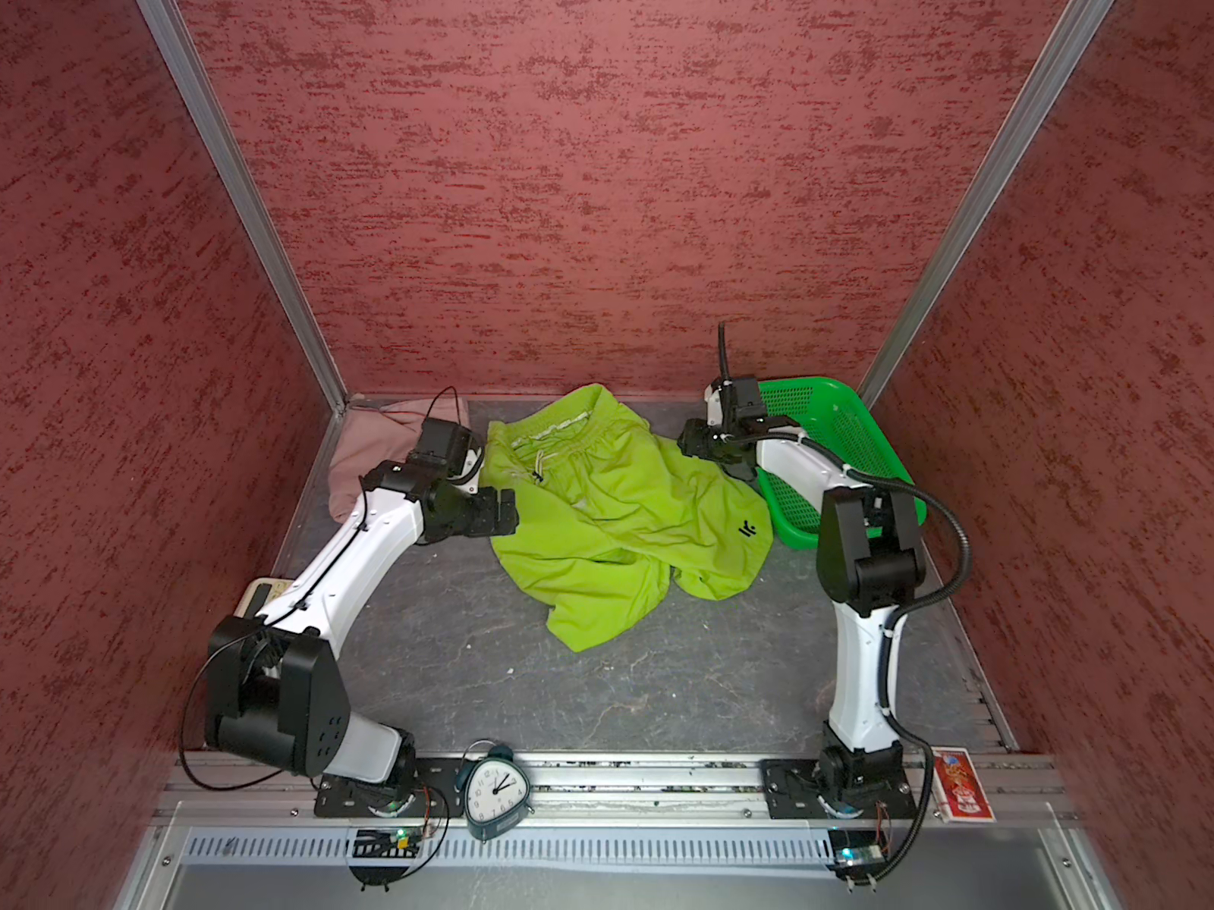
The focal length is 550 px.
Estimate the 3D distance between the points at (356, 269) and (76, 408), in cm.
52.5
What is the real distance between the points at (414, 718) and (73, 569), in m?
0.46
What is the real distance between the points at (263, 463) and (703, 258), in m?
0.88
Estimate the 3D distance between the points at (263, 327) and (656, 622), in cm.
86.3
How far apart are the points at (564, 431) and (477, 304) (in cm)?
31.4
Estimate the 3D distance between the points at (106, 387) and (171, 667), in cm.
39.5
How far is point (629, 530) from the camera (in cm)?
98.4
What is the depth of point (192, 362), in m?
0.80
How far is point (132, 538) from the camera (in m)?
0.69
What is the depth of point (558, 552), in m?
0.96
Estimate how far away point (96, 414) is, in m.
0.64
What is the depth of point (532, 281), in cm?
103.1
